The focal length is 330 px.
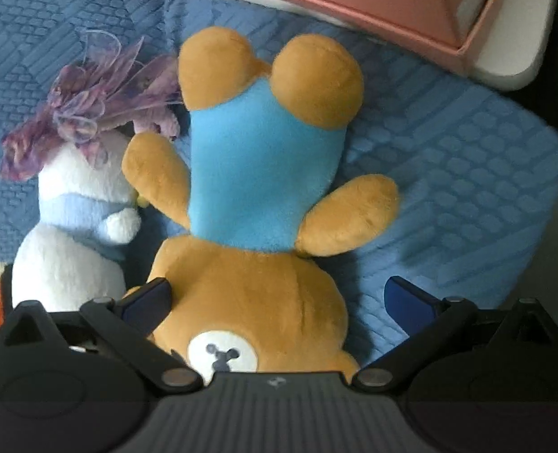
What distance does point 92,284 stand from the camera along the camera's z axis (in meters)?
0.240

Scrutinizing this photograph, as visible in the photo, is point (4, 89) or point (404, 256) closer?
point (404, 256)

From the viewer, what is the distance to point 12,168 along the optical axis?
0.209 meters

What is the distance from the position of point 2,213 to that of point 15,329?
315 millimetres

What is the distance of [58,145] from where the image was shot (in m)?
0.223

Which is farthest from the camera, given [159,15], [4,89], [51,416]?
[159,15]

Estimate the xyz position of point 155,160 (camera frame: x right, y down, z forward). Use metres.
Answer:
(-0.062, -0.032, 0.158)

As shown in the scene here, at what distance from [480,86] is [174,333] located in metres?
0.183

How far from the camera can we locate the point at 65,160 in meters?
0.230

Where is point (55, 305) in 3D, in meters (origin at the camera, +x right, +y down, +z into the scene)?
(-0.174, 0.065, 0.216)

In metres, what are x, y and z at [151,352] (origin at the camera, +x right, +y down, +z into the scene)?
(-0.028, 0.028, 0.067)

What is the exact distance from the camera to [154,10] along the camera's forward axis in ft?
0.840

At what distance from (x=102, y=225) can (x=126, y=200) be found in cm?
3.0

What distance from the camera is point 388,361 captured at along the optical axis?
65mm

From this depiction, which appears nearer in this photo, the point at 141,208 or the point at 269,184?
the point at 269,184

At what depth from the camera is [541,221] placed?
0.399 ft

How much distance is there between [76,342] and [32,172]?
215mm

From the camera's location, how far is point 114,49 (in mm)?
250

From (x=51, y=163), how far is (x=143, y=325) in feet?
0.667

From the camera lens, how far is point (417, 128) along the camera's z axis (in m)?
0.149

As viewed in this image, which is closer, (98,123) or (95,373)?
(95,373)

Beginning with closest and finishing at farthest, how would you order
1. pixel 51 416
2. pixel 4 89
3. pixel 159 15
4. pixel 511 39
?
pixel 51 416
pixel 511 39
pixel 4 89
pixel 159 15

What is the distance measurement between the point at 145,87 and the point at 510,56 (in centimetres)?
25.6
